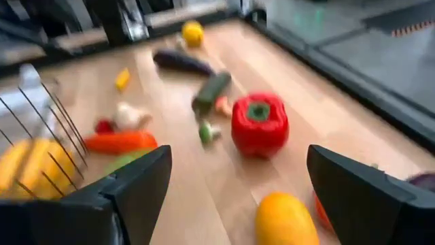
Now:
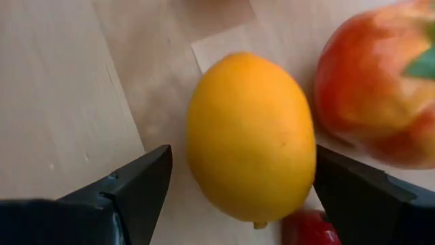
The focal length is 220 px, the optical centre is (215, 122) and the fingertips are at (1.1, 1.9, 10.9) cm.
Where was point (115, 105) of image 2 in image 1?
[216, 224]
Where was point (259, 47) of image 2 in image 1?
[284, 189]
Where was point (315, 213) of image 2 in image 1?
out of view
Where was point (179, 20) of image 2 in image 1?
[243, 181]
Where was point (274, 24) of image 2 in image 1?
[289, 177]
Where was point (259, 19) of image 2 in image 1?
[282, 175]
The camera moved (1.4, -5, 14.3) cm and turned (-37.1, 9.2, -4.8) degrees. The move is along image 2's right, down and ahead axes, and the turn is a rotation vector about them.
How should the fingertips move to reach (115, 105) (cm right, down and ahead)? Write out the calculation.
Same point in image 1: (216, 224)
Lens distortion: small
With the camera's turn undone = (216, 224) rotated by (37.1, -9.2, 4.8) degrees = (178, 73)
Disparity in x = 178 - 115 = 63 px
Pixels from centre = 178 - 215 = -37 px
Depth = (focal length × move right - pixels from centre × move ahead) / disparity = (220 × 1.4 - (-37) × 14.3) / 63 = (308 - (-529.1)) / 63 = 837.1 / 63 = 13.3 cm
Right of the camera = (x - centre x) × depth / focal length = (115 - 215) × 13.3 / 220 = -6.0 cm
Down from the camera = (y - centre y) × depth / focal length = (105 - 122) × 13.3 / 220 = -1.0 cm
Offset = (right, down, depth) - fingertips = (-6.0, -1.0, 13.3) - (1.1, 1.9, 10.9) = (-7.1, -2.9, 2.4) cm
Is that point where the fingertips would close? no
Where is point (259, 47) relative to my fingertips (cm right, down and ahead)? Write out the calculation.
Same point in image 1: (284, 189)
Lens distortion: small, but there's too little parallax to triangulate reliably
Estimated depth ≈ 13.8 cm
Right of the camera = (x - centre x) × depth / focal length = (259 - 215) × 13.8 / 220 = 2.8 cm
Down from the camera = (y - centre y) × depth / focal length = (47 - 122) × 13.8 / 220 = -4.7 cm
Offset = (right, down, depth) - fingertips = (2.8, -4.7, 13.8) - (1.1, 1.9, 10.9) = (1.7, -6.6, 2.9) cm
Is that point where the fingertips would close? no
